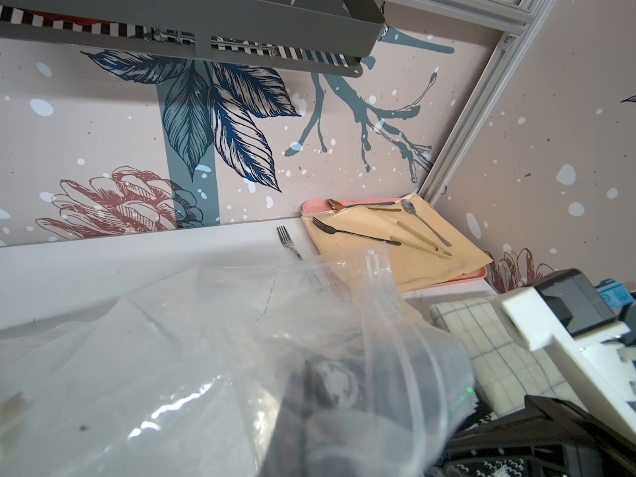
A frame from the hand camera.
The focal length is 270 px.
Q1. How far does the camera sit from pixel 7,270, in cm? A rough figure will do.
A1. 39 centimeters

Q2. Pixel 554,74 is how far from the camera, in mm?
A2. 515 millimeters

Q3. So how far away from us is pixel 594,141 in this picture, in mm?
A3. 481 millimeters

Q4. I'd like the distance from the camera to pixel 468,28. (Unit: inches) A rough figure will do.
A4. 21 inches

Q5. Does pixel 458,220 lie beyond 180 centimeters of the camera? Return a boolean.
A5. false

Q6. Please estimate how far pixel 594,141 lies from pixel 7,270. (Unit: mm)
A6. 976 millimeters

